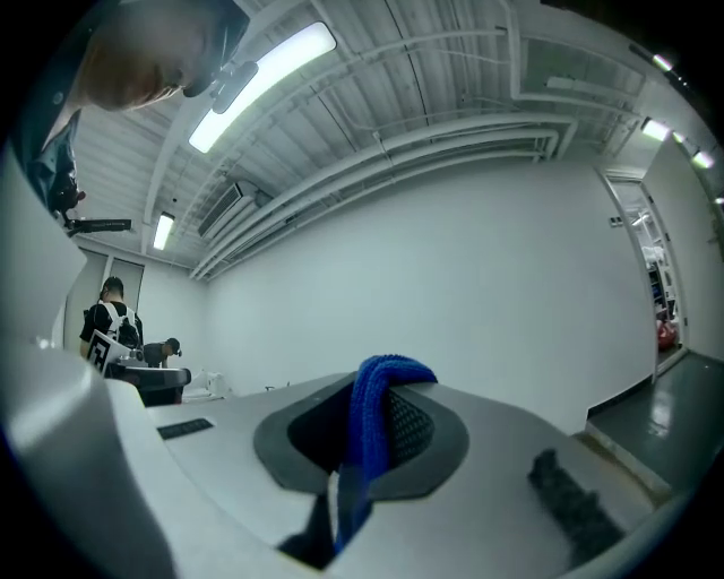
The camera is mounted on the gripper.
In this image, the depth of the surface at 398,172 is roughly 1360 mm.
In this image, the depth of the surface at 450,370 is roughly 1052 mm.
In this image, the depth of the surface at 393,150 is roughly 1217 mm.
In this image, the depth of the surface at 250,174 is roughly 1479 mm.
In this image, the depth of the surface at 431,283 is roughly 1235 mm.
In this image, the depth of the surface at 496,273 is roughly 1035 mm.
